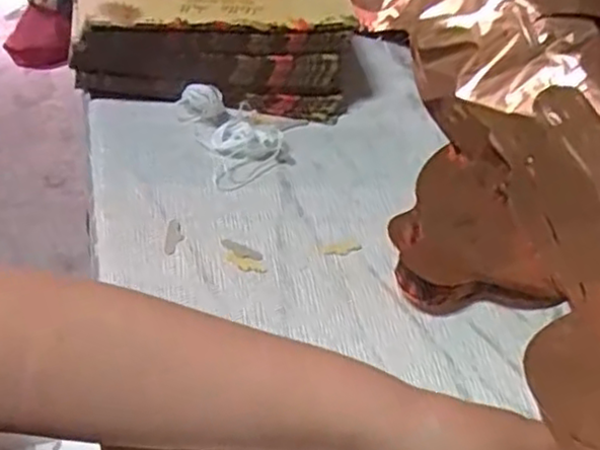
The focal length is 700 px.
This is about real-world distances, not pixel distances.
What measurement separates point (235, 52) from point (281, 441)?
31.0 centimetres

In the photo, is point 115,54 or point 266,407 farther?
point 115,54

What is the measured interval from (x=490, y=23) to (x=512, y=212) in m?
0.17

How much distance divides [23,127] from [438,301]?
1393 millimetres

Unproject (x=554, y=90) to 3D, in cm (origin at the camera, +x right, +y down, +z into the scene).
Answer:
(19.3, -10.0, 57.7)

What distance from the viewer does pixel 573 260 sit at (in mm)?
494

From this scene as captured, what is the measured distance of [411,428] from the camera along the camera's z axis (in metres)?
0.30

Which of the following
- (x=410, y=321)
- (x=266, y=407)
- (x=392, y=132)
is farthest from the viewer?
(x=392, y=132)

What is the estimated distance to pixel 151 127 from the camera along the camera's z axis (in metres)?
0.53

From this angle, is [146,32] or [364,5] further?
[364,5]

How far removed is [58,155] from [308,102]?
1.12 metres

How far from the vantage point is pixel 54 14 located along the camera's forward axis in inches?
30.07

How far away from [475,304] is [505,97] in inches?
7.73

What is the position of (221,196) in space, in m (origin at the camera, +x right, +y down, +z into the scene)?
(-0.056, -0.020, 0.492)

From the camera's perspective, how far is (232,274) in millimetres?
446

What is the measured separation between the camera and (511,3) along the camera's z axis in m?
0.60

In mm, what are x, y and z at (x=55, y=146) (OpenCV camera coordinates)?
(-553, -177, 1560)

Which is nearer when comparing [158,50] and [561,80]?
[158,50]

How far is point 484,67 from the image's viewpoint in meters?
0.59

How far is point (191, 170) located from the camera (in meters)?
0.50

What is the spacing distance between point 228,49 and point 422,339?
0.819ft

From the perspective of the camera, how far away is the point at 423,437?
11.92 inches

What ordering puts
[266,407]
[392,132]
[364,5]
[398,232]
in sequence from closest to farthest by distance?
[266,407]
[398,232]
[392,132]
[364,5]
